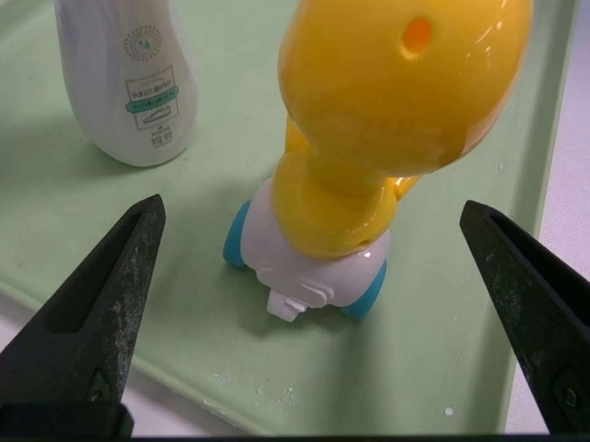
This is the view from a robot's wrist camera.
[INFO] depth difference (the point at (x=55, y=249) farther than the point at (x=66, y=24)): 34 mm
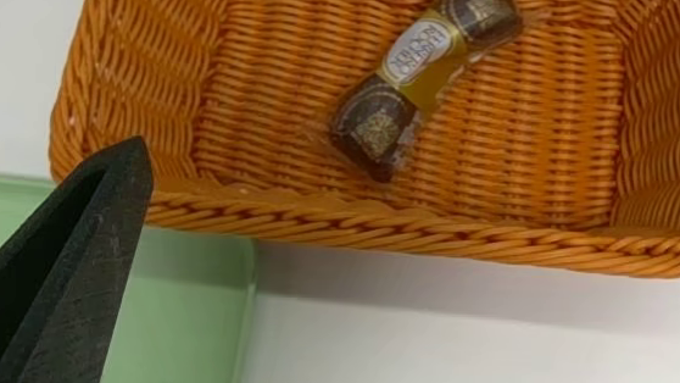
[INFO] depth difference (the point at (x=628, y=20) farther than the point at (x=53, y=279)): 321 mm
